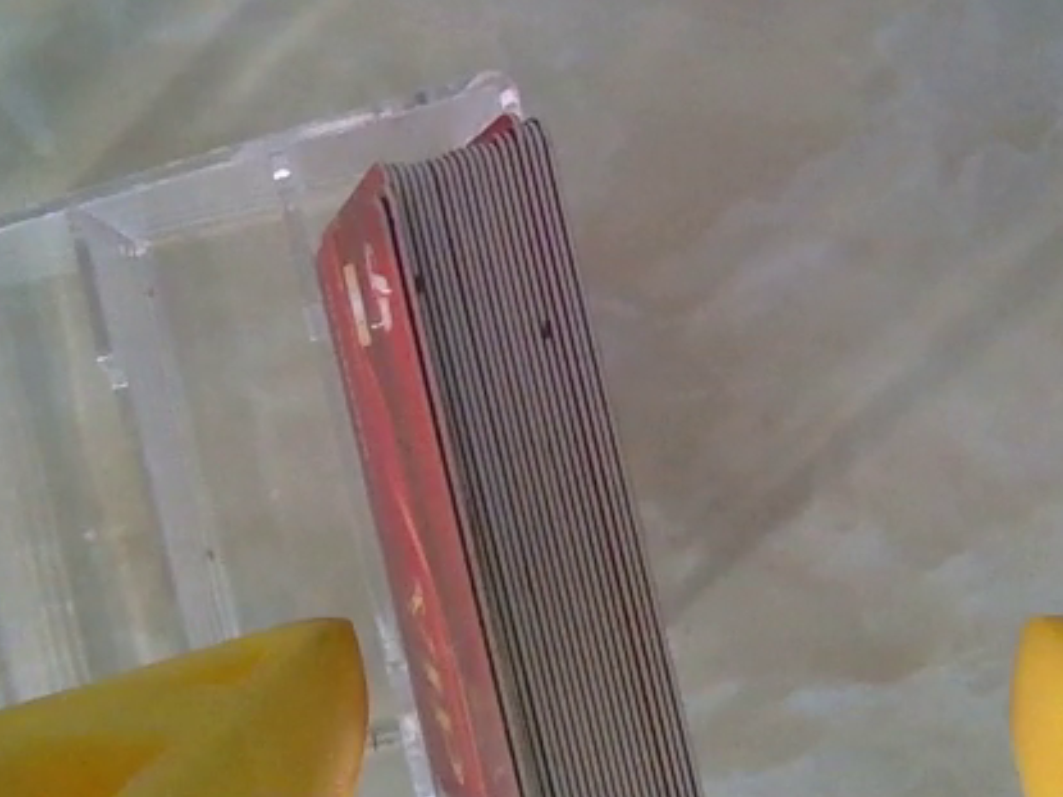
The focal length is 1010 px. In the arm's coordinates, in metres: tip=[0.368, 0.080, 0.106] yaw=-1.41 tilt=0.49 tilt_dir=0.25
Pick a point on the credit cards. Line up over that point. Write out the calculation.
Credit cards: pixel (516, 539)
Going straight down, the gripper lands at: (707, 495)
Gap right in the picture ≈ -0.019 m
Gap up in the picture ≈ 0.008 m, ignoring height (the point only appears below the landing spot because of the viewpoint)
Picture right, in the arm's axes = (cos(yaw), sin(yaw)) = (cos(-1.41), sin(-1.41)) = (0.160, -0.987)
Picture up, in the arm's axes = (-sin(yaw), cos(yaw)) = (0.987, 0.160)
Move = gap right · picture right + gap up · picture up = -0.019 · (0.160, -0.987) + 0.008 · (0.987, 0.160) = (0.005, 0.020) m
Target = tip + move = (0.368, 0.080) + (0.005, 0.020) = (0.373, 0.100) m
Length of the move = √(0.005² + 0.020²) = 0.021 m
Lined up before the move (within 0.02 m)? 0.021 ≥ 0.02, so no
